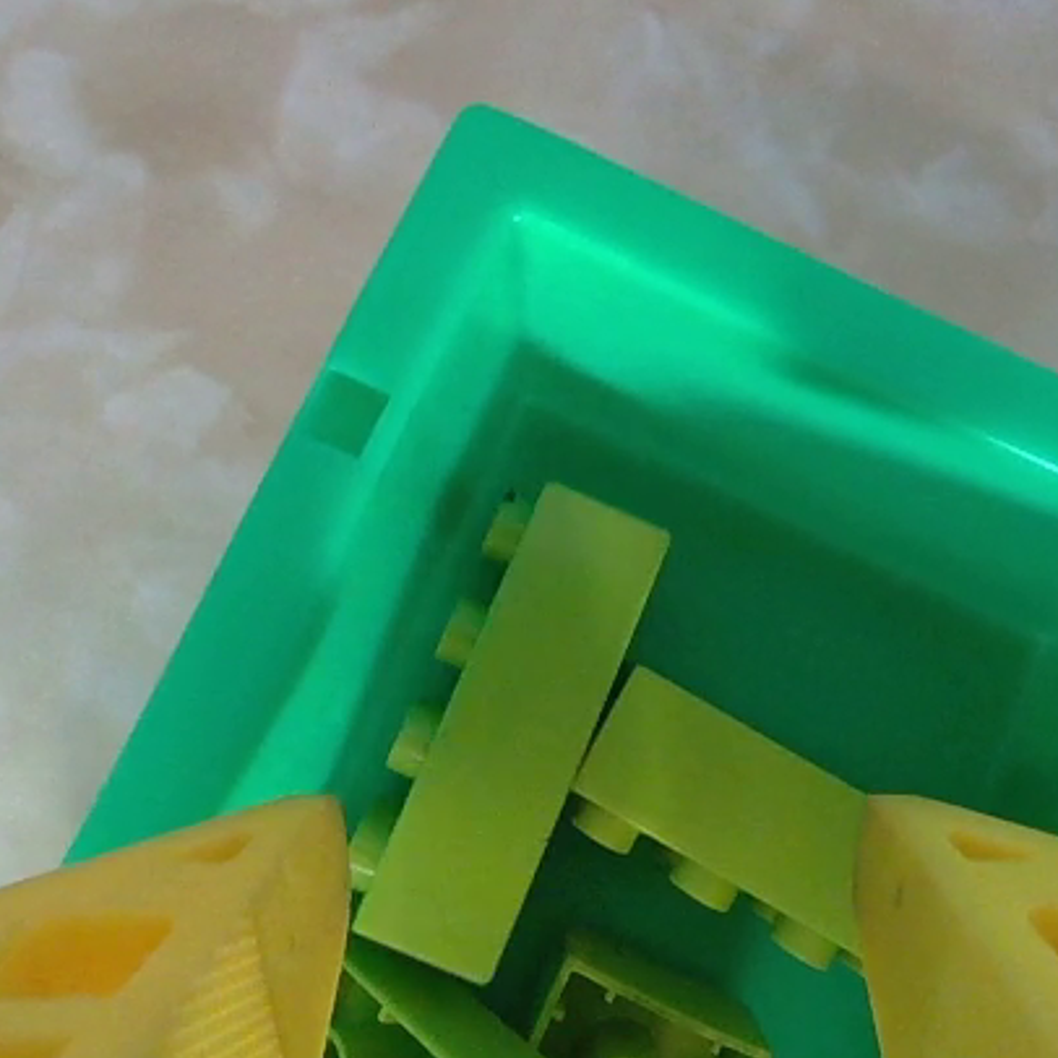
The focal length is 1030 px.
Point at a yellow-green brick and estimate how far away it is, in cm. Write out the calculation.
Location: (540, 665)
Endpoints: (417, 956), (606, 506)
Apparent size = sqrt((606 - 417)^2 + (956 - 506)^2) = 488 px
True size ≈ 6.4 cm
Distance from the camera = focal length * true size / apparent size = 1030 * 6.4 / 488 = 13.5 cm
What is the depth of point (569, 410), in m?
0.173
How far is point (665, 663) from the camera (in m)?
0.173
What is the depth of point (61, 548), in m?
0.173
